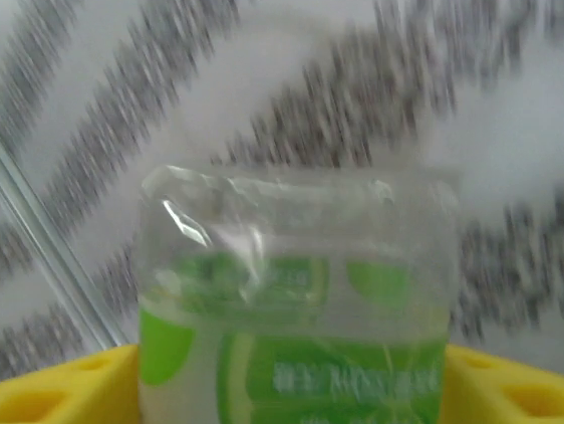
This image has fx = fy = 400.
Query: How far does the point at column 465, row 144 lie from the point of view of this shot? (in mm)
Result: It's 217 millimeters away.
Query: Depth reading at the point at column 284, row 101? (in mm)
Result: It's 275 millimeters away.
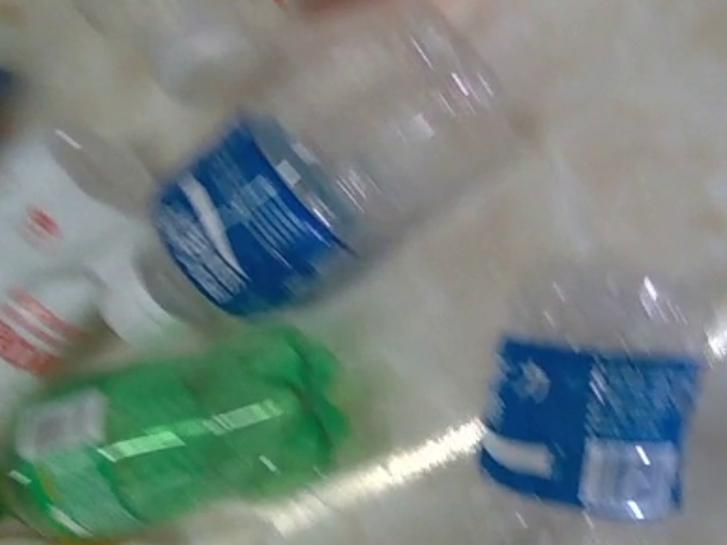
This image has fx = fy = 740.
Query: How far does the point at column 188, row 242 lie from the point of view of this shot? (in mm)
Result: It's 251 millimeters away.
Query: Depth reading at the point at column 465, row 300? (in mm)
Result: It's 281 millimeters away.
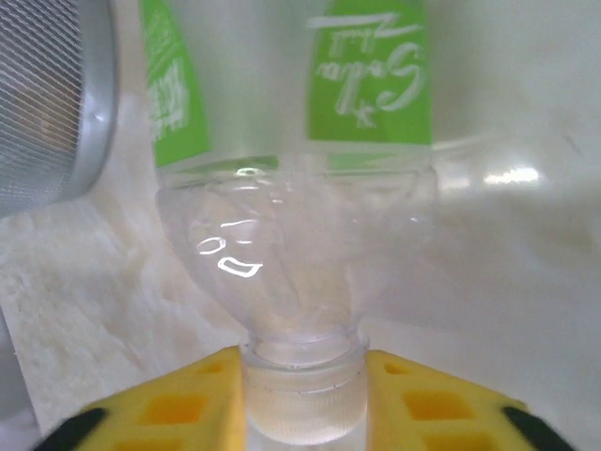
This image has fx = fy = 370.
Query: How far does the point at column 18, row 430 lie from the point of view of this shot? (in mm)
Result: It's 544 millimeters away.
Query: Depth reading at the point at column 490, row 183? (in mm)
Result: It's 103 millimeters away.
